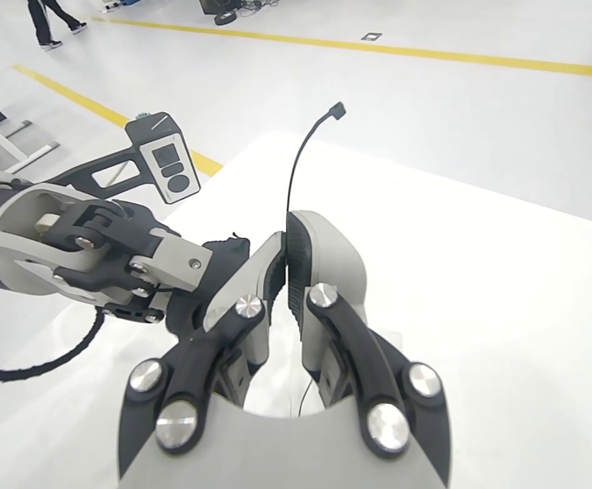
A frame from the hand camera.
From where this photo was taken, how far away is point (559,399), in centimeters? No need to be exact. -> 24
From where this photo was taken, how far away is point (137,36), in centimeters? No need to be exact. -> 323
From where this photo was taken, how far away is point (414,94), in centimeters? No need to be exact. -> 164
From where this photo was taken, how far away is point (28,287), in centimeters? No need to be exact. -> 15
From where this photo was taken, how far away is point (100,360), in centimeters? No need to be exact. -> 32
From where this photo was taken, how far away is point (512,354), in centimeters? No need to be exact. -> 26
